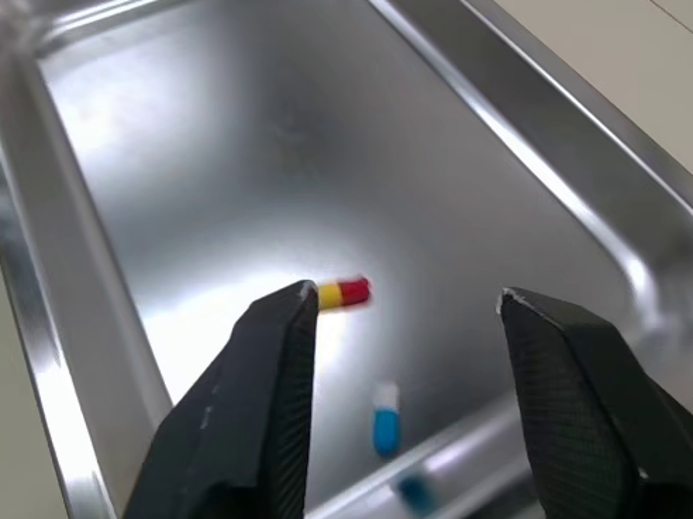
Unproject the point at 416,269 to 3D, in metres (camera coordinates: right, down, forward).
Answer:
(0.025, 0.004, 0.199)

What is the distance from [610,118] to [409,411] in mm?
129

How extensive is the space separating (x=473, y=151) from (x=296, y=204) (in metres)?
0.076

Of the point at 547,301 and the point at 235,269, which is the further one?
the point at 235,269

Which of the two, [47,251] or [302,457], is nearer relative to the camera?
[302,457]

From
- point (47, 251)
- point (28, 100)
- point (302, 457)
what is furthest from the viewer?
point (28, 100)

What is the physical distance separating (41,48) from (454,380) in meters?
0.243

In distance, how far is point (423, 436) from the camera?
0.168 m

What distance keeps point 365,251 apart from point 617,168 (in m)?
0.095

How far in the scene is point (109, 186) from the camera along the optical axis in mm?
223

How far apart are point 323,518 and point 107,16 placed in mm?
257

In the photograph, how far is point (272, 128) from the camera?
237mm

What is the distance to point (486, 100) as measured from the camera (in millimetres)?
235

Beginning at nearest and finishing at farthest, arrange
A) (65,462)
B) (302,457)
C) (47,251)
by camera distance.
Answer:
(302,457), (65,462), (47,251)

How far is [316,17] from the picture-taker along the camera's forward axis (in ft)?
0.915

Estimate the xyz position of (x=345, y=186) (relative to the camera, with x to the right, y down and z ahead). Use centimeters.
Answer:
(0.0, -2.9, 22.0)

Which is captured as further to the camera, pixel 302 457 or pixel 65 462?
pixel 65 462

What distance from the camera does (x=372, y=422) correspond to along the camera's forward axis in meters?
0.173

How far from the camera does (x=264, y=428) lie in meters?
0.062

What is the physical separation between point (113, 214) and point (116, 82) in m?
0.078

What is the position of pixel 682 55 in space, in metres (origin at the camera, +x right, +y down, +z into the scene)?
(0.165, -0.100, 0.262)

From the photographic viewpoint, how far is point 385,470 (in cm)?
16.6

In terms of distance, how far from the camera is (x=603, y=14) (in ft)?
0.918
